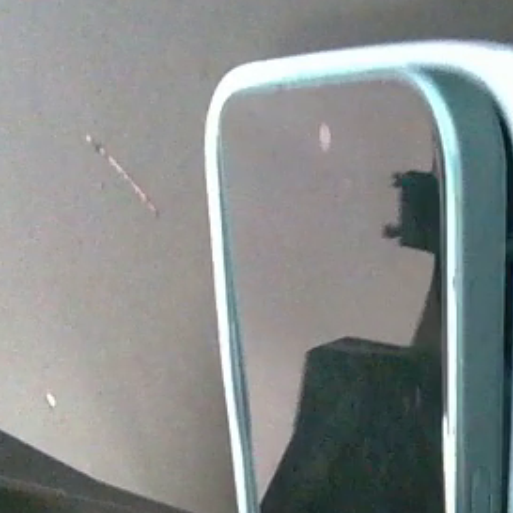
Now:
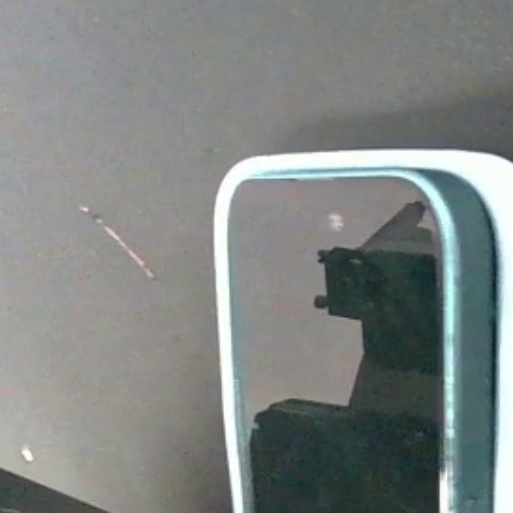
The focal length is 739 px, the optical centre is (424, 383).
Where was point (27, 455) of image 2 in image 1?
[50, 400]
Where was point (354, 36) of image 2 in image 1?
out of view
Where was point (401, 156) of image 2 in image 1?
[404, 53]
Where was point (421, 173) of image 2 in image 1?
[426, 75]
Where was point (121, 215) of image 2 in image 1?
[123, 143]
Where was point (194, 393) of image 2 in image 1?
[201, 339]
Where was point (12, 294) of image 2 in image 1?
[27, 232]
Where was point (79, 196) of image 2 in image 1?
[83, 124]
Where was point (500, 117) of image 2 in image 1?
out of view
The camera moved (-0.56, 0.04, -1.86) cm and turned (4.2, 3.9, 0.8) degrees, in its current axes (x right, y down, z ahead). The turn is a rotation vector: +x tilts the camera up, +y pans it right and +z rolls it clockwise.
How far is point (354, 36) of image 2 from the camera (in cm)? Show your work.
Same point in image 1: out of view, so can't triangulate
Depth ≈ 12.9 cm
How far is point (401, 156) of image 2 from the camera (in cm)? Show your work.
Same point in image 1: (404, 53)
Lens distortion: small
Corrected for the turn = (404, 53) rotated by (-4.2, -3.9, -0.8) degrees = (351, 115)
Disparity in x = 351 - 401 = -50 px
Pixels from centre = 351 - 424 = -73 px
Depth = (focal length * move right - pixels from centre * move ahead) / disparity = (739 * (-0.56) - (-73) * (-1.86)) / (-50) = (-413.84 - 135.78) / (-50) = -549.62 / (-50) = 11.0 cm
